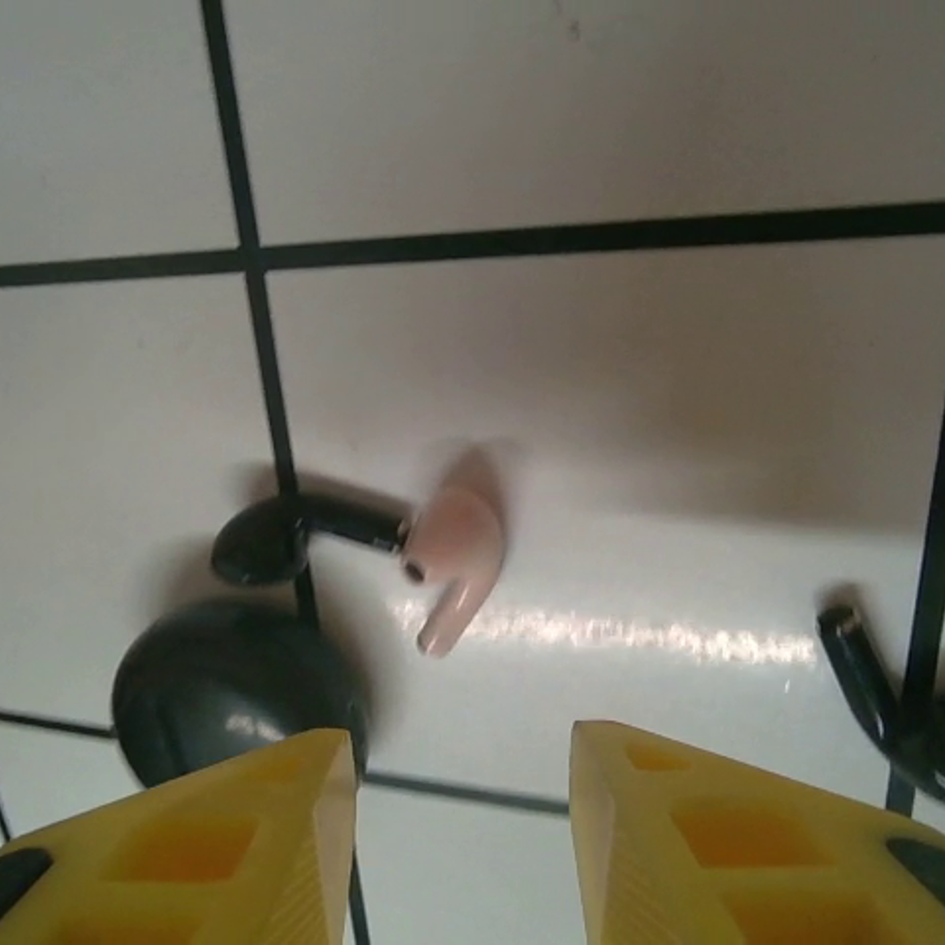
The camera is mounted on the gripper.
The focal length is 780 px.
Along the horizontal axis, is the end effector right of the round black case at [239, 682]?
Answer: Yep.
If we want the gripper closer to the black earbud at [306, 534], do we nudge it right or left?
Answer: Left.
Using the round black case at [239, 682] as the anchor, which vertical direction in the image is the black earbud at [306, 534]? Answer up or down.
Answer: Up.
